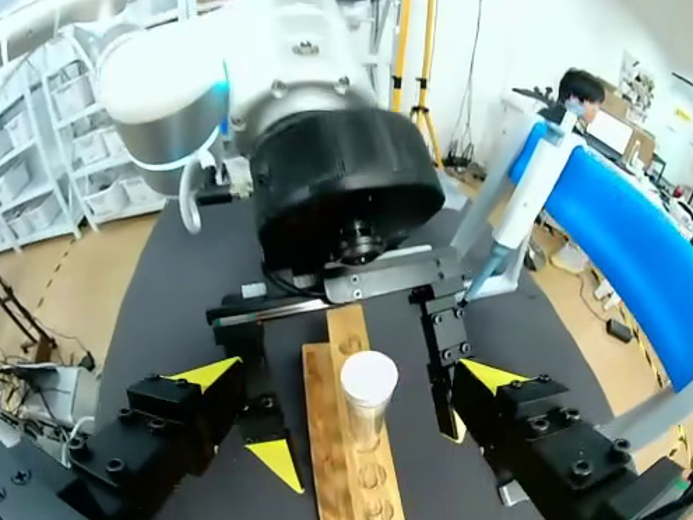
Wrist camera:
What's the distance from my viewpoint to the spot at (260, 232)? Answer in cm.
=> The camera depth at the spot at (260, 232) is 9.2 cm.
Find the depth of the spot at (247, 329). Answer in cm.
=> The spot at (247, 329) sits 13.2 cm from the camera.
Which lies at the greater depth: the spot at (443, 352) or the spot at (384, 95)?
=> Seen from the camera, of the spot at (443, 352) and the spot at (384, 95) the further one is the spot at (384, 95).
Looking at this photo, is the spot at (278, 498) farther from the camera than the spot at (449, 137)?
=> No
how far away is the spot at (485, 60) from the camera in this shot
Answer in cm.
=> The z-distance from the camera to the spot at (485, 60) is 190.0 cm.
